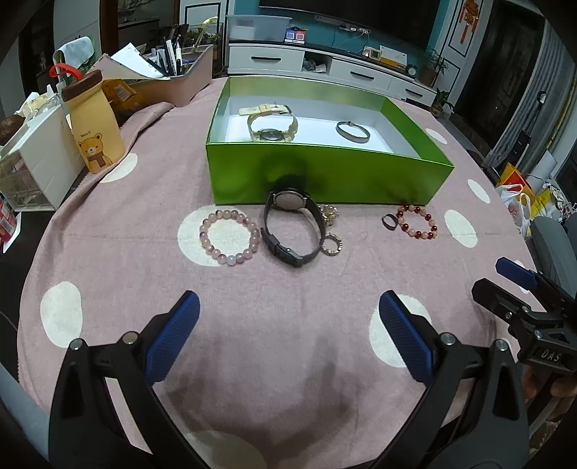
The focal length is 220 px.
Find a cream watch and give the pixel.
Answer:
(271, 125)

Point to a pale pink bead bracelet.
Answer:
[230,233]

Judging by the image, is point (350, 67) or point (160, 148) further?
point (350, 67)

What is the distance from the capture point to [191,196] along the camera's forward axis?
22.0 cm

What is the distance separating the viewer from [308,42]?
4.915 ft

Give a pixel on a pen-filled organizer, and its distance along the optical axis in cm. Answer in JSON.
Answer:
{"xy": [173, 76], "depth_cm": 29.3}

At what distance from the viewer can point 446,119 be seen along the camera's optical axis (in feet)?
6.91

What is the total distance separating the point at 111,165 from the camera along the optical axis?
227 millimetres

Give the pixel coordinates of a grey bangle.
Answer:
[352, 132]

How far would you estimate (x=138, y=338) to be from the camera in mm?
61

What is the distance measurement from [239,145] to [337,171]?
93mm

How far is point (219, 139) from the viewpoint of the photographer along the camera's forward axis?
0.732ft

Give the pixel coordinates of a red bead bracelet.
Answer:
(417, 222)

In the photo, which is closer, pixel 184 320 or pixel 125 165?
pixel 184 320

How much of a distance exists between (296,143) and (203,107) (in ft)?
0.94

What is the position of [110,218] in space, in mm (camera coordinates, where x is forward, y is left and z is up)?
(186, 195, 11)

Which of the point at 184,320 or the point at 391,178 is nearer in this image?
the point at 184,320

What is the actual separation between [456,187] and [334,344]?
368 mm

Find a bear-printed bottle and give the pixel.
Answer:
(96, 123)

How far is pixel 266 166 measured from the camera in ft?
0.61

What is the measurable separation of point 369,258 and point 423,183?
0.12m

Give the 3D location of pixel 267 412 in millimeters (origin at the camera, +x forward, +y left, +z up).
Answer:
(117, 15, -130)

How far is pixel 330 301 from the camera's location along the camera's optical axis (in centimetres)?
17.6
